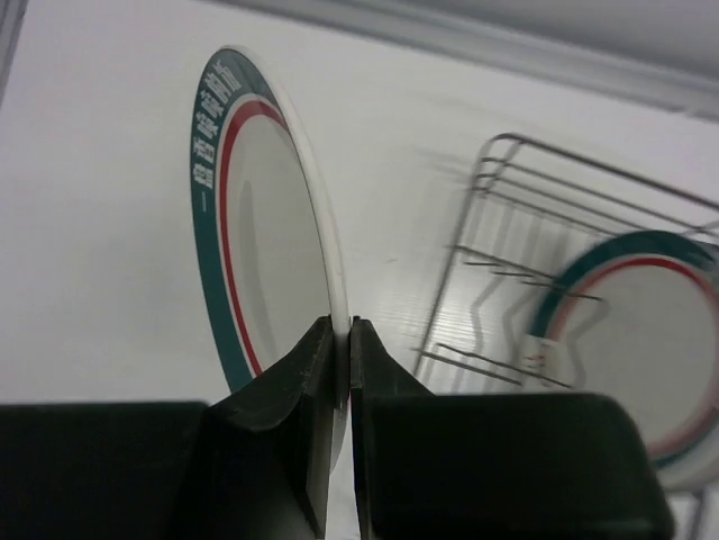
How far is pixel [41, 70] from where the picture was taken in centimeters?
43.6 cm.
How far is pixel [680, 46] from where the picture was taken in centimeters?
46.0 cm.
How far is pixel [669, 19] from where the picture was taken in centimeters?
43.5 cm.
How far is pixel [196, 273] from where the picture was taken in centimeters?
42.6 cm.
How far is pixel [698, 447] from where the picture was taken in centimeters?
29.8 cm.
